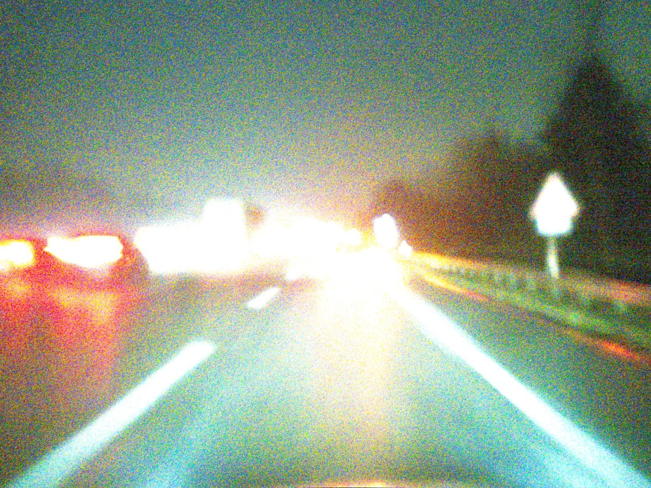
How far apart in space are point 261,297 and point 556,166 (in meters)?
8.61

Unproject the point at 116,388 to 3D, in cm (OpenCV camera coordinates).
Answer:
(-217, 142, 690)

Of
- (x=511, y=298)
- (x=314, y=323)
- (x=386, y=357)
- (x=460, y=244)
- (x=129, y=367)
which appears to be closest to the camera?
(x=129, y=367)

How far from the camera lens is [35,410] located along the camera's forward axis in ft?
19.5

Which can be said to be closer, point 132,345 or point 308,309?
point 132,345

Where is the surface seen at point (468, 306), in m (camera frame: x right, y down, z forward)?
(3.33, 1.39, 15.22)

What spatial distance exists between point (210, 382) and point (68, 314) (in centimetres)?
696

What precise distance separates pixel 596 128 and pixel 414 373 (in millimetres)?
16437

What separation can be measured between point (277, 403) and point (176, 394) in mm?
1032

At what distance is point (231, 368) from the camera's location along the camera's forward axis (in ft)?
26.2

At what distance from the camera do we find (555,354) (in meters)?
9.21

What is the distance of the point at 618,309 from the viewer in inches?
546

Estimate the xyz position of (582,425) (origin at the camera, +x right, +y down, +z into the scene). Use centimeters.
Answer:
(220, 148, 555)

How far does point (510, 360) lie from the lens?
326 inches

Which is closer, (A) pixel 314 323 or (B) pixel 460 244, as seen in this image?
(A) pixel 314 323

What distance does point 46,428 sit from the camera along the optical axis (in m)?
5.46

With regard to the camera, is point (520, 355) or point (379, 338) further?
point (379, 338)

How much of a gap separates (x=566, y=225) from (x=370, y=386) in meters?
12.0

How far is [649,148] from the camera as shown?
21243 mm

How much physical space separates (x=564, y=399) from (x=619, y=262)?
1691cm

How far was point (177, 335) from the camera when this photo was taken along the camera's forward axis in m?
10.8

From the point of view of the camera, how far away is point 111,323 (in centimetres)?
1201

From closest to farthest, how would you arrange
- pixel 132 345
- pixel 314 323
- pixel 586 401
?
pixel 586 401 → pixel 132 345 → pixel 314 323
